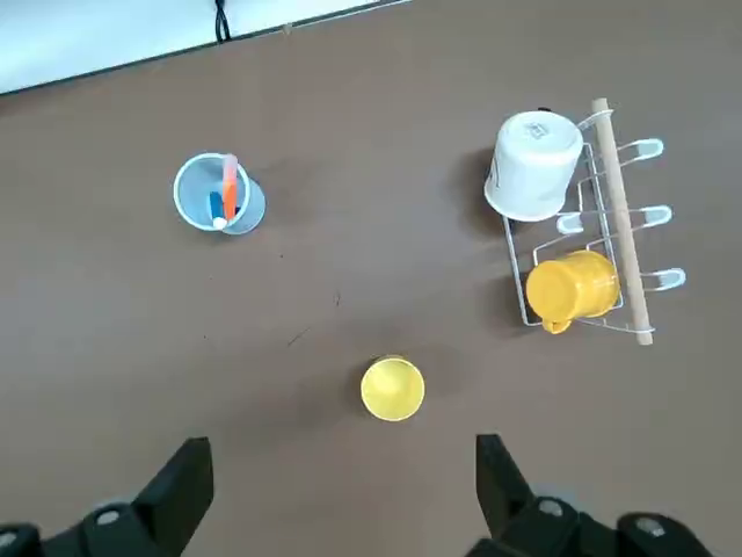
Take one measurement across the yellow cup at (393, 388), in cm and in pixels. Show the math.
True size ≈ 8.0 cm
Opposite edges: (359, 388), (424, 388)
Size in the image = 424 - 359 = 65 px
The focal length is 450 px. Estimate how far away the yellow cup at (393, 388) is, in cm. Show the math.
Distance = focal length × true size / size in the image = 450 × 8.0 / 65 = 55.4 cm
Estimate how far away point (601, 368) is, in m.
0.616
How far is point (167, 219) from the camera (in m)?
0.618
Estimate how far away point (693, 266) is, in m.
0.609
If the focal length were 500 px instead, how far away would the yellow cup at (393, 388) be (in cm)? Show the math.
Distance = focal length × true size / size in the image = 500 × 8.0 / 65 = 61.5 cm
